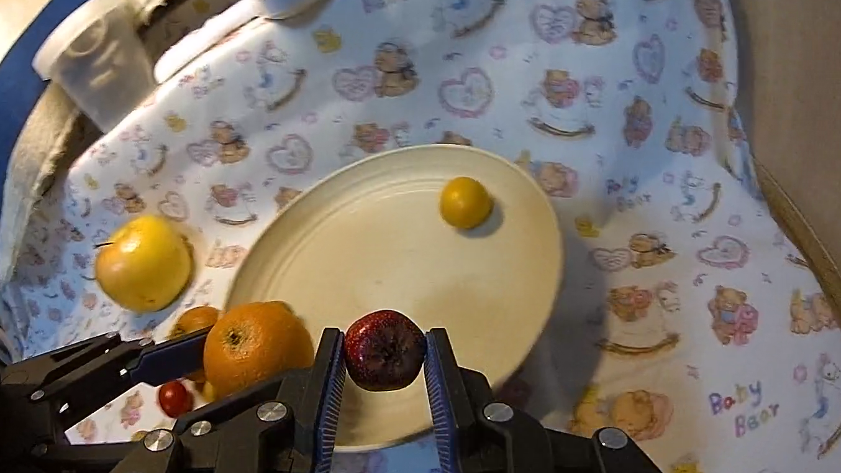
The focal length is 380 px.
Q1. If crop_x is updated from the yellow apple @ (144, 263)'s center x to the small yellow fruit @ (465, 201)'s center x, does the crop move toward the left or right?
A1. Right.

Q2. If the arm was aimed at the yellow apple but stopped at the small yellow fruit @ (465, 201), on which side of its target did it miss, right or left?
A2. Right.

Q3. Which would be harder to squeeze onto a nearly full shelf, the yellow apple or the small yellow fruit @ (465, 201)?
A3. The yellow apple.

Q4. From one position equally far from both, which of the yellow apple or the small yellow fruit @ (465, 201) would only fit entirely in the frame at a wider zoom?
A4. The yellow apple.

